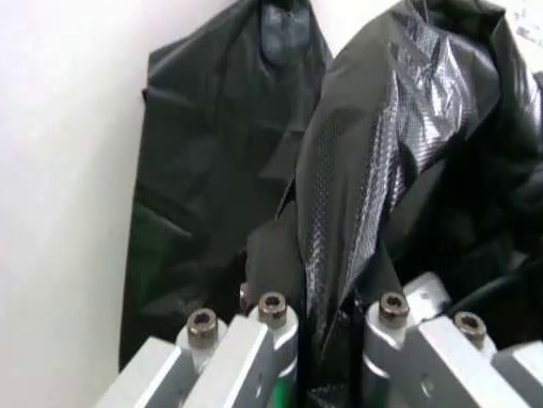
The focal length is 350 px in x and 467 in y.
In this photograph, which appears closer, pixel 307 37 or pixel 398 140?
pixel 398 140

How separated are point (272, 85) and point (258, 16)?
0.196 ft

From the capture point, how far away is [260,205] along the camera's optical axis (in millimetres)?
414

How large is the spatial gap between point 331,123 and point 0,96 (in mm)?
361

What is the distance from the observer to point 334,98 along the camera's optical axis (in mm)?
117

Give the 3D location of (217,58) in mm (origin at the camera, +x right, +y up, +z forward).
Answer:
(-58, 117, 381)

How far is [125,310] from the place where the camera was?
0.368 meters

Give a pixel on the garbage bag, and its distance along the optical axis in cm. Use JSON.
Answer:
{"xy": [392, 127], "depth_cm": 10.4}

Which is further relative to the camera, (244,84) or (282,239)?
(244,84)

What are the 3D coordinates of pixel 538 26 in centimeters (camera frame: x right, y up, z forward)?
(52.9, 26.4, 67.8)

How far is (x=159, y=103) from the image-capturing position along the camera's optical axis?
350 millimetres

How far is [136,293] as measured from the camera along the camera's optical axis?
1.212 ft

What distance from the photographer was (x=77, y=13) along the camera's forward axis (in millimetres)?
353

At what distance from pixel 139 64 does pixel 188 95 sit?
68 millimetres

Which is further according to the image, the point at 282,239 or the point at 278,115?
the point at 278,115

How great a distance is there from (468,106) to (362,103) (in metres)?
0.047

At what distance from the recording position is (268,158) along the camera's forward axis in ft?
1.367

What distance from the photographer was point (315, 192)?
107 millimetres
